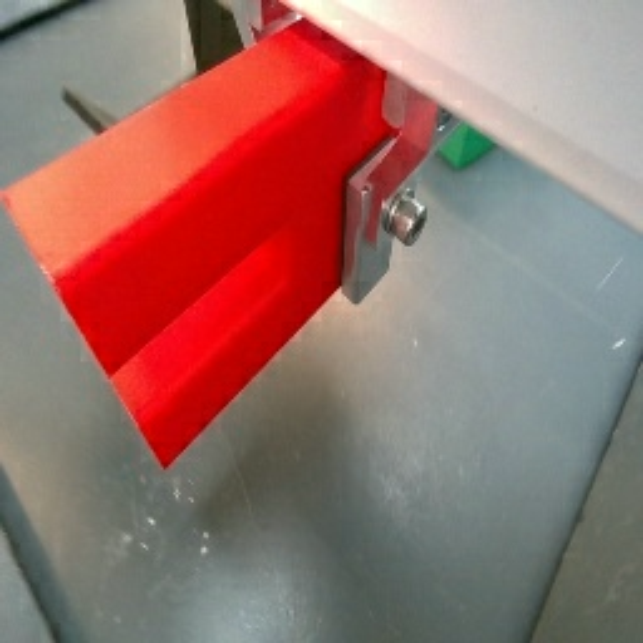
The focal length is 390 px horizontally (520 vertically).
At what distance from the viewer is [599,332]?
206mm

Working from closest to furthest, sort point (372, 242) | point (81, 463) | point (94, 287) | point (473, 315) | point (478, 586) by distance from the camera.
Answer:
point (94, 287), point (372, 242), point (478, 586), point (81, 463), point (473, 315)

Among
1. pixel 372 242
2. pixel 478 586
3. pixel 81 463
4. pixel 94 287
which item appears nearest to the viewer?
pixel 94 287

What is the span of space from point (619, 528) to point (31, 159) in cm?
36.7

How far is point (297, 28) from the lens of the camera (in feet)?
0.348

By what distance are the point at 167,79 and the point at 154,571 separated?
0.282m

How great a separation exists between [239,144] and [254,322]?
0.138ft

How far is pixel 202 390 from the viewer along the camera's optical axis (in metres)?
0.111

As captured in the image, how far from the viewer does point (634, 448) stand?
16.2 centimetres

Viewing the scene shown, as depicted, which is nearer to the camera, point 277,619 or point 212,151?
point 212,151

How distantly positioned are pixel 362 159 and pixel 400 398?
99 mm

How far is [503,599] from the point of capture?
0.495 ft

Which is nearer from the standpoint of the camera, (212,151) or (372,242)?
(212,151)

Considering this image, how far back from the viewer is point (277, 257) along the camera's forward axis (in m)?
0.117

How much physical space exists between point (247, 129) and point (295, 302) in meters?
0.049

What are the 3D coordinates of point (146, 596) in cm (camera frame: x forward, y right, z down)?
(15.2, -6.5, 8.1)

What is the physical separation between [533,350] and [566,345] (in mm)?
18

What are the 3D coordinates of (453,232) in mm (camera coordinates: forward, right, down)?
(239, 85, -41)

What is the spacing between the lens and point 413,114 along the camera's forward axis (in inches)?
4.41

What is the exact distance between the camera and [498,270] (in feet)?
0.739

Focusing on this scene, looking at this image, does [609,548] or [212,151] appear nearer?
[212,151]

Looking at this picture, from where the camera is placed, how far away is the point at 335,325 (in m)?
0.209

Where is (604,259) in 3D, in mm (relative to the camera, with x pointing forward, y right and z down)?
(228, 171, -27)
